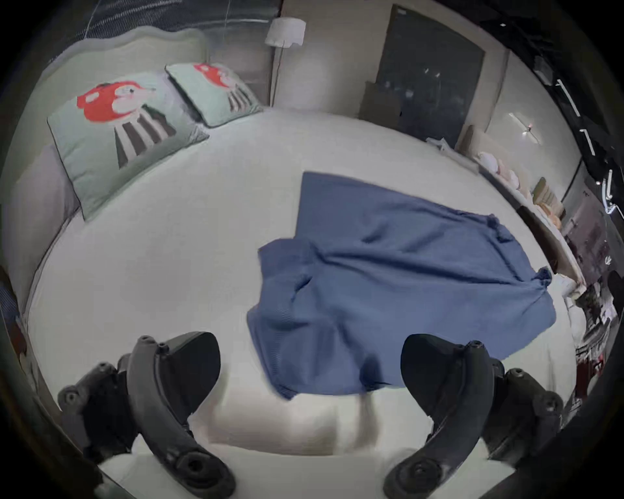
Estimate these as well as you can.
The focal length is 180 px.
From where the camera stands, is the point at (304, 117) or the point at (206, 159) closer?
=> point at (206, 159)
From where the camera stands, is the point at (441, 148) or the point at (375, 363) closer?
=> point at (375, 363)
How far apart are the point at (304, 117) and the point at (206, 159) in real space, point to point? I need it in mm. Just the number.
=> 619
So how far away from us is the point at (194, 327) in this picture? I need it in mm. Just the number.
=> 131
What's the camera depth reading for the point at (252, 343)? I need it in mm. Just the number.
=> 133
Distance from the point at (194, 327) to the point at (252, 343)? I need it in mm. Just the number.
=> 55
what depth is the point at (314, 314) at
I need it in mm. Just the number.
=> 151
